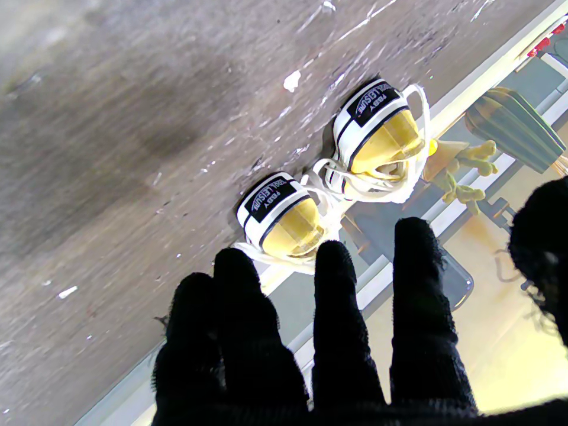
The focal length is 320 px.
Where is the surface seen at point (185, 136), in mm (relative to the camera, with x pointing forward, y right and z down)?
(157, -45, -35)

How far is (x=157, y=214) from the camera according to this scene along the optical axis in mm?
200

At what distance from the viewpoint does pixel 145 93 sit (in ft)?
0.39

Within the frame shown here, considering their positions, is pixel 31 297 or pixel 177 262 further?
pixel 177 262

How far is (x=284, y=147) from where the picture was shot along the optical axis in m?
0.26

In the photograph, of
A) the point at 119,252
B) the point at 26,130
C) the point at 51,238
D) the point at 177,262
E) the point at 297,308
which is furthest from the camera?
the point at 297,308

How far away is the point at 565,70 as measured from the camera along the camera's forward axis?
0.59m

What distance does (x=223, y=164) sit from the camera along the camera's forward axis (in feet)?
0.69

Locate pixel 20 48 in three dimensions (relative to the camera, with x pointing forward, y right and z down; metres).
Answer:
(0.081, -0.061, -0.038)

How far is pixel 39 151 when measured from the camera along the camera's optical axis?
0.11 meters

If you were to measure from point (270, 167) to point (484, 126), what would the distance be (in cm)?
51.8

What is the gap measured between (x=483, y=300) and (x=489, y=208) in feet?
0.54

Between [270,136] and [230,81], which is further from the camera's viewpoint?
[270,136]

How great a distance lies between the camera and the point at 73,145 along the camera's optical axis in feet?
0.38

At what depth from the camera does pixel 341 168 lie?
30.2 centimetres

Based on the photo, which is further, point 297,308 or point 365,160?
point 297,308

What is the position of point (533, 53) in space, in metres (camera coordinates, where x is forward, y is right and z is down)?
(0.594, 0.495, -0.317)

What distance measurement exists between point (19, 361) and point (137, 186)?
0.16 metres

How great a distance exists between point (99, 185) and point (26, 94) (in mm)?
55

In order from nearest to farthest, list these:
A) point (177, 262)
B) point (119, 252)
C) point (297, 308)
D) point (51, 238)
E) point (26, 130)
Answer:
point (26, 130) < point (51, 238) < point (119, 252) < point (177, 262) < point (297, 308)

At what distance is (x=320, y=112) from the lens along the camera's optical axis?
0.25 meters

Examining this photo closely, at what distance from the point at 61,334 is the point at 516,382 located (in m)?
0.64

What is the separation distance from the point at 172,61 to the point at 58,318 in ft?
0.60
